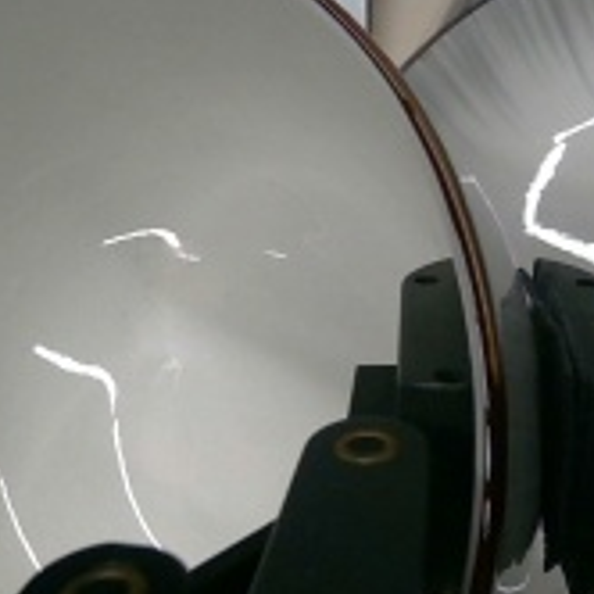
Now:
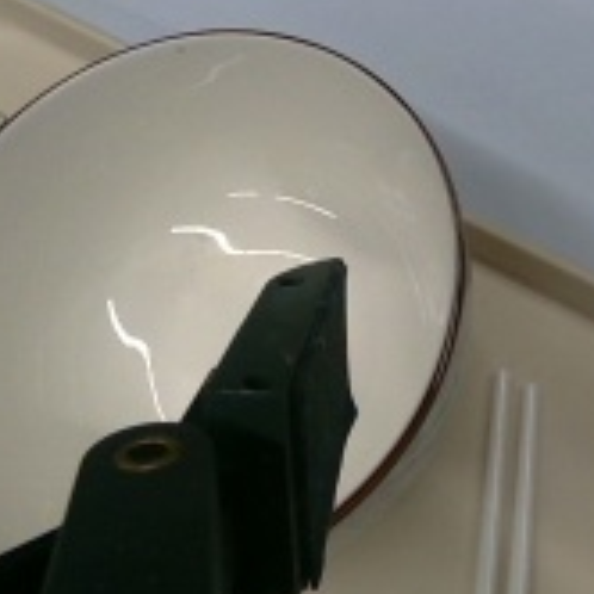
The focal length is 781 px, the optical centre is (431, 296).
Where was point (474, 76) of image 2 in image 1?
out of view
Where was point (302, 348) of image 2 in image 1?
on the gripper
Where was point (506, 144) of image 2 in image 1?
out of view
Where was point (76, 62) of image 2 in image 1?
out of view
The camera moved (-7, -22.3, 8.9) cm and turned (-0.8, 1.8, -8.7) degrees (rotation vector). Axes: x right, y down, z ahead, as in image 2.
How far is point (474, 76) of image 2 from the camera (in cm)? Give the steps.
Match in image 1: out of view, so can't triangulate
Depth by eye: about 23.3 cm
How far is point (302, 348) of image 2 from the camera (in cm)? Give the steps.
Match in image 1: it moves with the camera, so can't triangulate
Depth by eye: about 8.3 cm
